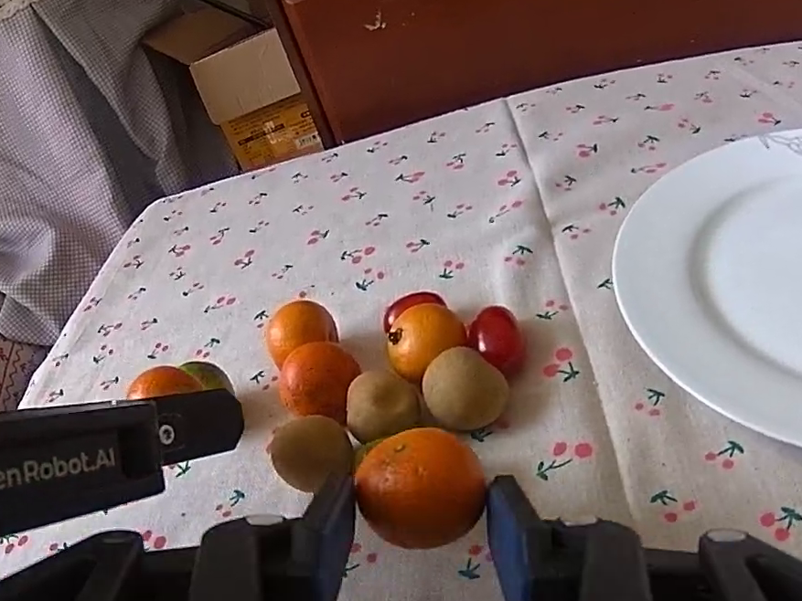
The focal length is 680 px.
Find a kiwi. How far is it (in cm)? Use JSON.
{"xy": [465, 390], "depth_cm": 22.3}
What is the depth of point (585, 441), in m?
0.210
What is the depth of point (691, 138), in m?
0.339
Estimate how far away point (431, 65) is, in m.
0.459
